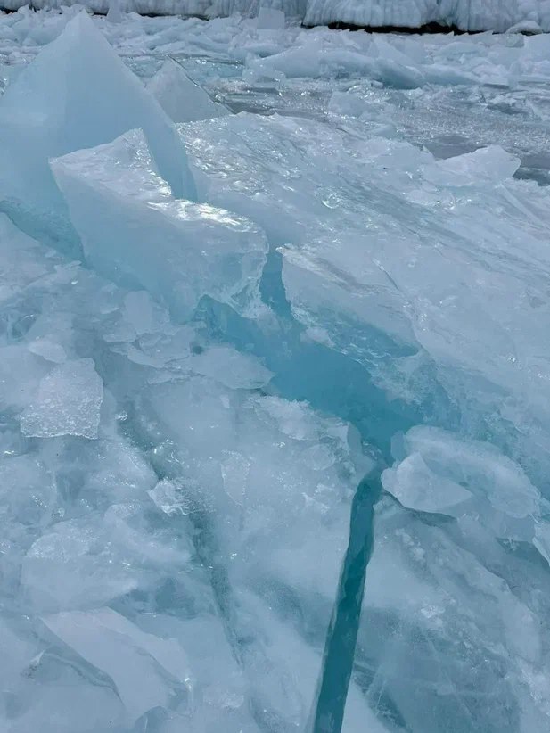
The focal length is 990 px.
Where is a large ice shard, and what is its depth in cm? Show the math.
Location: (157, 229)
Edge pixels: (52, 161), (257, 297)
Size in the image = sqrt((257 - 52)**2 + (297 - 161)**2) = 246 px
Physical size ~ 98.0 cm
Distance = focal length * physical size / size in the image = 990 * 98.0 / 246 = 394.4 cm
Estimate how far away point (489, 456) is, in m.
3.375
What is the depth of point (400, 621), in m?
3.093
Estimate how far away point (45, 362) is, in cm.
375.3
